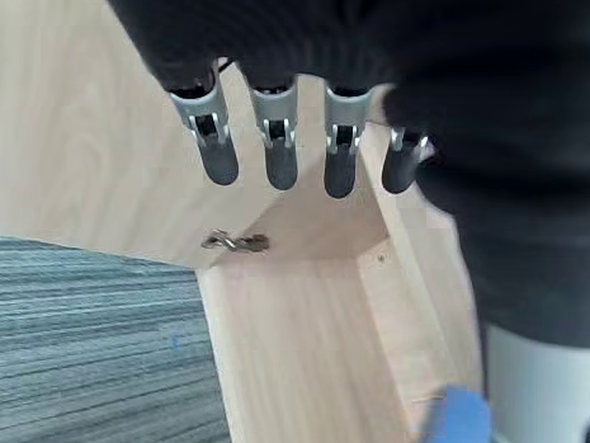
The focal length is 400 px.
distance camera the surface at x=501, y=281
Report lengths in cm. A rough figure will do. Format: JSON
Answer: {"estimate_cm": 6}
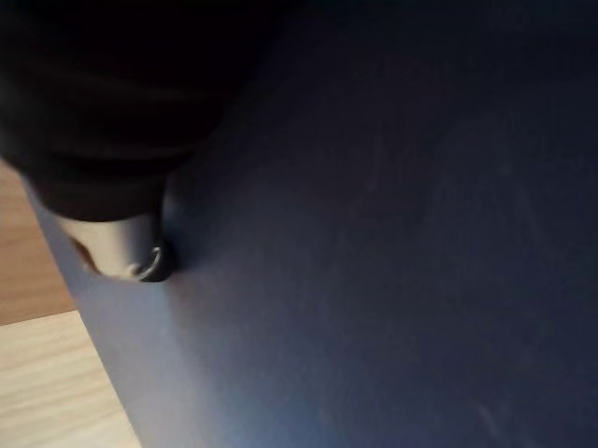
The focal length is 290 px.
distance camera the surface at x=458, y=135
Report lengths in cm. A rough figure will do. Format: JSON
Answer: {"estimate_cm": 4}
